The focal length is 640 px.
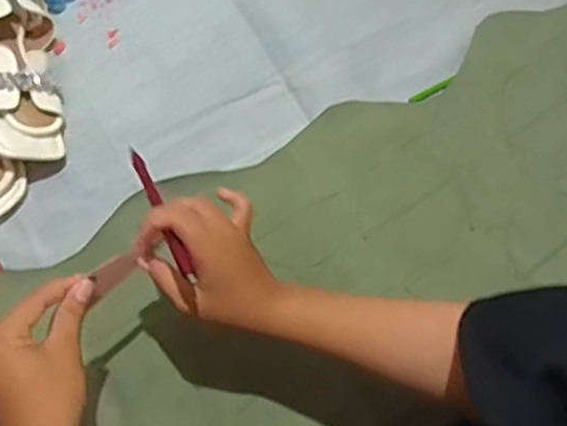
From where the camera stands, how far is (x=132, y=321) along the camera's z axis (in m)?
0.608

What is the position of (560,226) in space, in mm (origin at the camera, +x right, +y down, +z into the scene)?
(273, 12, 621)

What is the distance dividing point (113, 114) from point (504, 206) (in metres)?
0.412

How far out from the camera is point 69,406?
0.432 m

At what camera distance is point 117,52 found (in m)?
0.706

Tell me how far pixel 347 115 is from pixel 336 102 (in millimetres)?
30

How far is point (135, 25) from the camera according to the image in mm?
717

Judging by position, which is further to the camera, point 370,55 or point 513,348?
point 370,55

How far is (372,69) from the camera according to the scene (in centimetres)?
68.4

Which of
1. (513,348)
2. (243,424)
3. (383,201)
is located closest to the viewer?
(513,348)

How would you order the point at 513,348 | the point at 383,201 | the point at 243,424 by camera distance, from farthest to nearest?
the point at 383,201 > the point at 243,424 > the point at 513,348

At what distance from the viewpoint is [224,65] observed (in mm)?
702

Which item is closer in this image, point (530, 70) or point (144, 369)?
point (144, 369)

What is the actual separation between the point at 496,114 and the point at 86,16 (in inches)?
18.17

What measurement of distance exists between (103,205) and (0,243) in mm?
99

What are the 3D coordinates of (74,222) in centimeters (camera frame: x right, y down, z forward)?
(-20.3, 0.8, 64.9)

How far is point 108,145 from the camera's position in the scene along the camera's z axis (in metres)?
0.669

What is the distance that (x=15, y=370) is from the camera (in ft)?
1.399

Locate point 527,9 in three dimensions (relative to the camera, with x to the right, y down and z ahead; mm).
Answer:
(279, -232, 705)

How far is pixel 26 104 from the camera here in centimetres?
63.9

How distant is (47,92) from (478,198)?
1.459 ft

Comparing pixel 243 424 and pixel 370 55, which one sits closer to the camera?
pixel 243 424

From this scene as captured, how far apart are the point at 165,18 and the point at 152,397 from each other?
405mm
